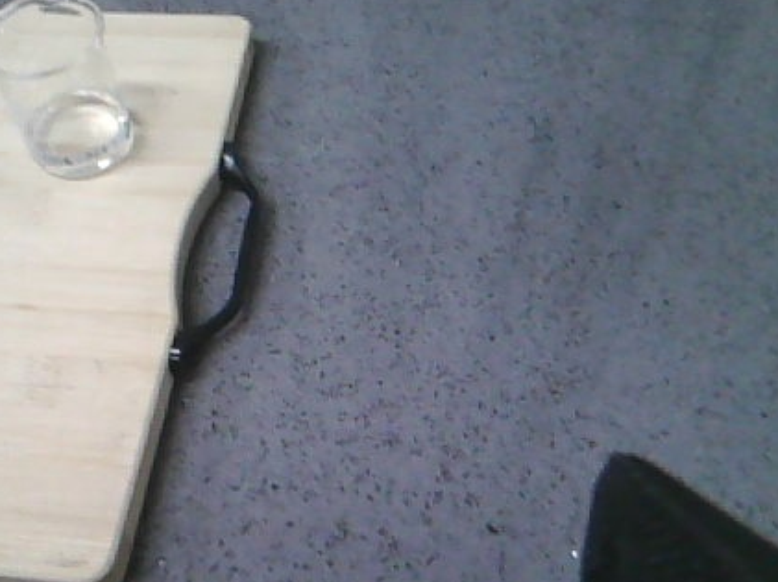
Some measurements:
Question: Where along the depth axis is the black handle at (193, 337), counting from the camera?
A: 33.5 cm
B: 109.9 cm
C: 49.8 cm
D: 74.0 cm
Answer: A

Question: How far must I translate sideways so my jaws align with the black handle at (193, 337)?
A: right by 3.4 cm
B: left by 3.4 cm
Answer: B

